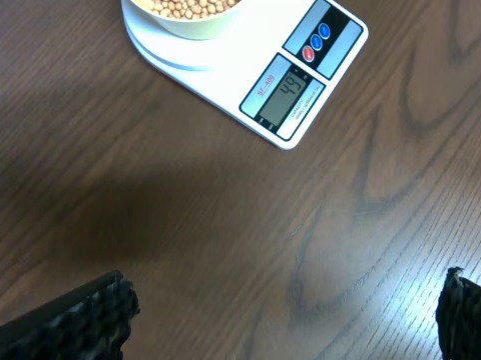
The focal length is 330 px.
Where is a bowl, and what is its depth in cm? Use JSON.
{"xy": [196, 29], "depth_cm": 25.2}
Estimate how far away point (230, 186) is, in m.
0.30
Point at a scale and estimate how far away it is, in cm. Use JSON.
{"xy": [265, 71], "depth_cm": 30.1}
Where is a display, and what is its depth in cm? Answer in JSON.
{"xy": [285, 95], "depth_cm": 30.1}
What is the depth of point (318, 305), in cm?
28.9
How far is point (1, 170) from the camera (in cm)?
29.6
